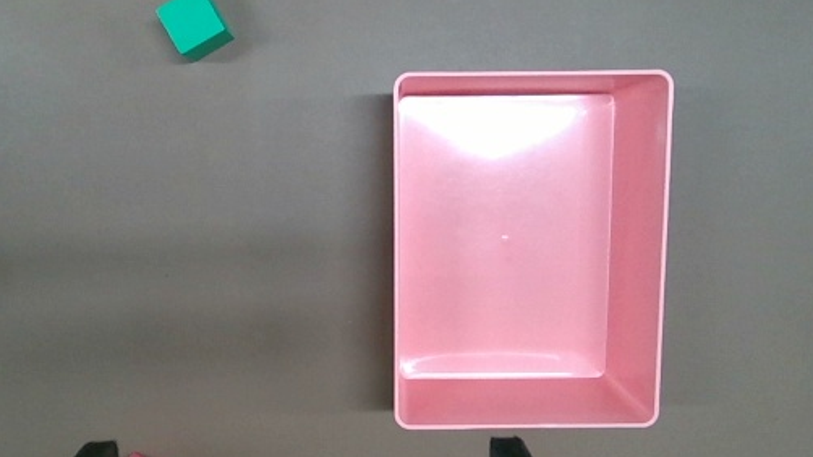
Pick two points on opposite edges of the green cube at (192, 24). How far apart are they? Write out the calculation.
True size ≈ 5.2 cm
Edges: (170, 38), (217, 10)
Size in pixels = √((217 - 170)² + (38 - 10)²) = 55 px
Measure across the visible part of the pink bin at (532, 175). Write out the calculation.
True size ≈ 25.3 cm
Edges: (395, 250), (664, 250)
Size in pixels = 664 - 395 = 269 px
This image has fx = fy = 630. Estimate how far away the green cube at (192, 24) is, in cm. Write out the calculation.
Distance = focal length · true size / size in pixels = 630 · 5.2 / 55 = 59.6 cm
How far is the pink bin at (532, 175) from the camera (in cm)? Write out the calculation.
Distance = focal length · true size / size in pixels = 630 · 25.3 / 269 = 59.3 cm
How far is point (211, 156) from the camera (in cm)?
65.0
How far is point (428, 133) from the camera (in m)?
0.640
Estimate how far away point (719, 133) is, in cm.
63.4
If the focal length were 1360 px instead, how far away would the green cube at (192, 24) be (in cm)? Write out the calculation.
Distance = focal length · true size / size in pixels = 1360 · 5.2 / 55 = 128.6 cm
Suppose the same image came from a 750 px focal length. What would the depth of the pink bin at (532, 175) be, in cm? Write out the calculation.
Distance = focal length · true size / size in pixels = 750 · 25.3 / 269 = 70.5 cm
